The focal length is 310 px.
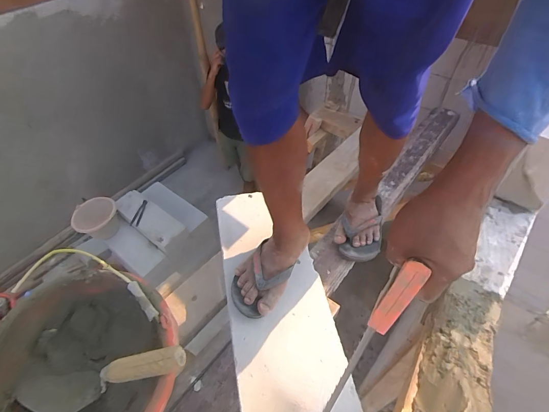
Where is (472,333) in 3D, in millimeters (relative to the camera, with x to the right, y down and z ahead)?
(370, 238, 617)

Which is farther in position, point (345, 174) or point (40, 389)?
point (345, 174)

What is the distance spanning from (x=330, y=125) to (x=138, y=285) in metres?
1.014

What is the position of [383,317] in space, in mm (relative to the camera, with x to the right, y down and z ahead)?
(117, 119, 348)

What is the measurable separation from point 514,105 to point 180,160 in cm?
274.0

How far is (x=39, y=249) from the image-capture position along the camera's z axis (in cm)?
199.7

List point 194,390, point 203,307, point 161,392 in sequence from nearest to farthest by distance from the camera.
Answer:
point 161,392
point 194,390
point 203,307

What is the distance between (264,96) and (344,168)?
67.2 centimetres

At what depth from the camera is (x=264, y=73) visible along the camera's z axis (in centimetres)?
38.0

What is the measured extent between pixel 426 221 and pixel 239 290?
39.7 centimetres

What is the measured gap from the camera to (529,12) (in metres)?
0.264

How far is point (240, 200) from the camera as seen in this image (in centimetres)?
76.8

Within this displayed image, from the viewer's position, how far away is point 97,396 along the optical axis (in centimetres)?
44.8

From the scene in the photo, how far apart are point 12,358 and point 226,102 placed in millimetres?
1794

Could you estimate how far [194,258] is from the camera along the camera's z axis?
2240 millimetres

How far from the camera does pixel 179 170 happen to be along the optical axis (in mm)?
2709

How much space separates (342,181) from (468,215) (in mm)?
700

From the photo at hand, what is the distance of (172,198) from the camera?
2.102m

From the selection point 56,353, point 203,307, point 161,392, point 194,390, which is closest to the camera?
point 161,392

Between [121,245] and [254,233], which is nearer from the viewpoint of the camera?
[254,233]

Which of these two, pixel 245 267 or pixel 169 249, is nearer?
pixel 245 267

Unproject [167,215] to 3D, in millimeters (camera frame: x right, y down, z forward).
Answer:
(-689, 60, 1989)

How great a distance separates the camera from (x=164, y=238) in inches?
73.37
